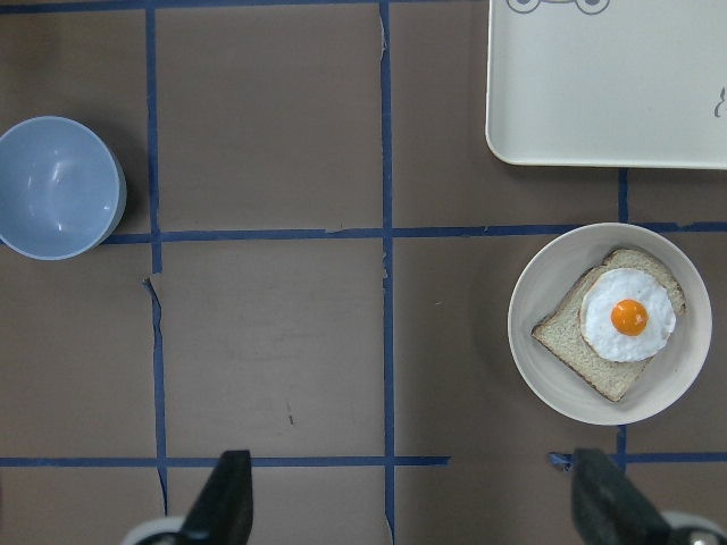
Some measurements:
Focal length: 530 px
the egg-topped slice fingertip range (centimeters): 42
